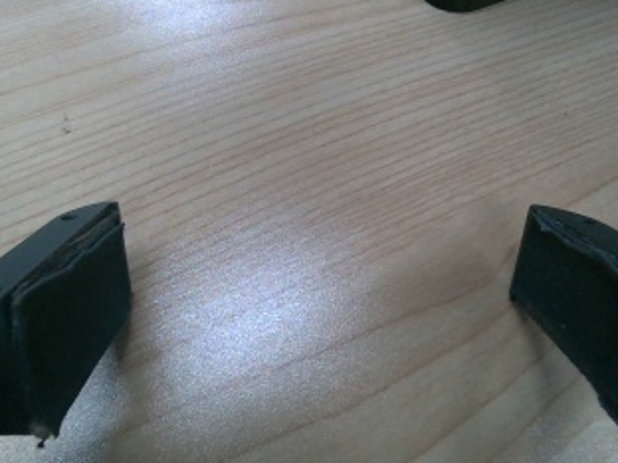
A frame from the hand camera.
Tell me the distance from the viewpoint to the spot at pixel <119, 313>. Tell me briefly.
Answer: Around 8.9cm.
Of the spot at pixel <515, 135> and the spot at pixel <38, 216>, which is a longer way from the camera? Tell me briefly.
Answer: I think the spot at pixel <515, 135>.
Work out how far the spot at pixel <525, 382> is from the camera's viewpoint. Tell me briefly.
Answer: It's roughly 9.4cm from the lens.
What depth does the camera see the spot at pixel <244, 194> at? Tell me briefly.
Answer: Around 10.7cm.
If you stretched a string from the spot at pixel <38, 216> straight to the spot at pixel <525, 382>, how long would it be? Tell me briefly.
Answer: Roughly 11.8cm in a straight line.
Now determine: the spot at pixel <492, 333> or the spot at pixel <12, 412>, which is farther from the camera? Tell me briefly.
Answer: That's the spot at pixel <492, 333>.
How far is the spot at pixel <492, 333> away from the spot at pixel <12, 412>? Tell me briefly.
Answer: roughly 9.2cm
